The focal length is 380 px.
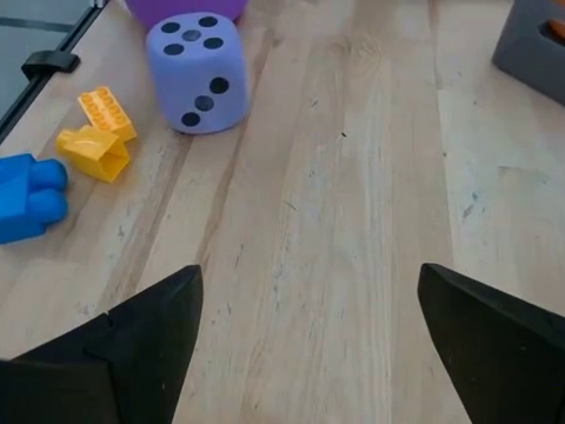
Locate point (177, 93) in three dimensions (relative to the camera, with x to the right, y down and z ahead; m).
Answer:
(-0.090, -0.101, 0.322)

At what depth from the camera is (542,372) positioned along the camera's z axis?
63mm

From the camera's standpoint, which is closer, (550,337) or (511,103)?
(550,337)

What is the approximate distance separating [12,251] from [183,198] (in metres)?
0.140

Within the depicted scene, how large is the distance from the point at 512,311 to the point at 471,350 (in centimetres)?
1.4

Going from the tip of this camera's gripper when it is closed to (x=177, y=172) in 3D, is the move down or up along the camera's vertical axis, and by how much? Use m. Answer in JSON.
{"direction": "up", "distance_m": 0.055}

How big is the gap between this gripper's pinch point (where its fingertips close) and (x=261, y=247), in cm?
19.2

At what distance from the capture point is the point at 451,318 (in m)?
0.089

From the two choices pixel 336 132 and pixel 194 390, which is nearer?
pixel 194 390

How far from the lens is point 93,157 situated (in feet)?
1.016

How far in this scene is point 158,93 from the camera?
1.083 feet

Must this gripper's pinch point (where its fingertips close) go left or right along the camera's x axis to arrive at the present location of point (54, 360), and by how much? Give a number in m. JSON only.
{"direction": "left", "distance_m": 0.041}

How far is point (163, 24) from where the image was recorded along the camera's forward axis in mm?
332

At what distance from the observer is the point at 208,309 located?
27.2cm

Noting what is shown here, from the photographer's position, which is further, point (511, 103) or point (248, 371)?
point (511, 103)

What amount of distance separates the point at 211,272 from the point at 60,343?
0.228 m

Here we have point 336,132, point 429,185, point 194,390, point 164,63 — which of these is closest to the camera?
point 194,390

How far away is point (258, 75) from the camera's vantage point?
1.367 ft

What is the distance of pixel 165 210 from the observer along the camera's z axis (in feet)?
1.045

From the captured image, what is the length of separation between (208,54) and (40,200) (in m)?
0.177

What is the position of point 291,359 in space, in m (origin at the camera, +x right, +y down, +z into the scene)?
(0.006, 0.099, 0.253)

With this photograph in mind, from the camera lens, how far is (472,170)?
1.132 feet

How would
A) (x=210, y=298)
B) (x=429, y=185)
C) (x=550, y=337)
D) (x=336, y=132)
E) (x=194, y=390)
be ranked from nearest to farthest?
(x=550, y=337)
(x=194, y=390)
(x=210, y=298)
(x=429, y=185)
(x=336, y=132)

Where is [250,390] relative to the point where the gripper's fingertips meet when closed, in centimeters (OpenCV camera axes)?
(-2.9, 9.5, 13.3)

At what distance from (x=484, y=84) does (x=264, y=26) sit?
0.861 ft

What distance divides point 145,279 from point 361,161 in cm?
21.1

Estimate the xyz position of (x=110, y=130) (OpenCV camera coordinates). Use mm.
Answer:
(-157, -74, 341)
